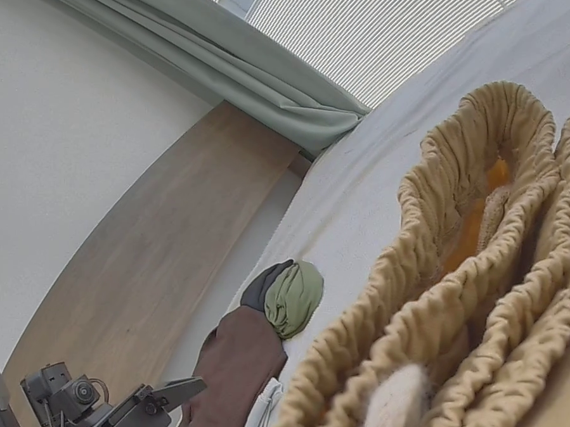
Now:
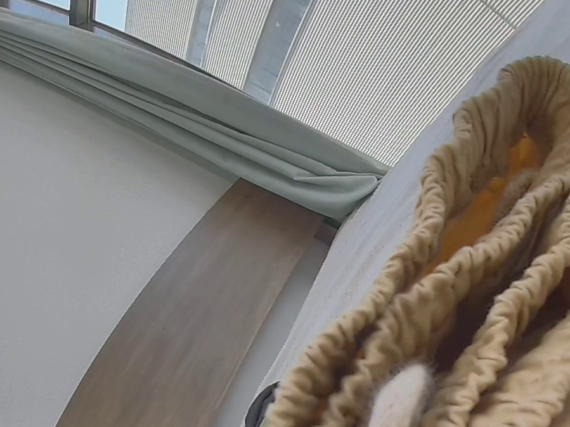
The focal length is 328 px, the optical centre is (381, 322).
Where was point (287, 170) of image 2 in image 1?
[273, 98]
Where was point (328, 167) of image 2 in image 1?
[311, 99]
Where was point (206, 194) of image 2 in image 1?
[187, 113]
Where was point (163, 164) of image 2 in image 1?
[147, 79]
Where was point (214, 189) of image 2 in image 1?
[196, 108]
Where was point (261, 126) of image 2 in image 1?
[254, 52]
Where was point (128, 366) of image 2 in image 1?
[105, 268]
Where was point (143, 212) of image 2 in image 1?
[125, 123]
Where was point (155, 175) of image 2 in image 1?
[138, 89]
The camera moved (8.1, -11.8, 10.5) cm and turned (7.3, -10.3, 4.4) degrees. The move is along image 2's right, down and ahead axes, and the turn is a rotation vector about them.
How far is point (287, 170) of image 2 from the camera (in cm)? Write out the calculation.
Match in image 1: (273, 98)
Lens distortion: too large to triangulate
Depth by eye ≈ 108.4 cm
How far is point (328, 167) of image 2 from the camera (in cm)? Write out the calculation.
Match in image 1: (311, 99)
Lens distortion: too large to triangulate
Depth by eye ≈ 110.5 cm
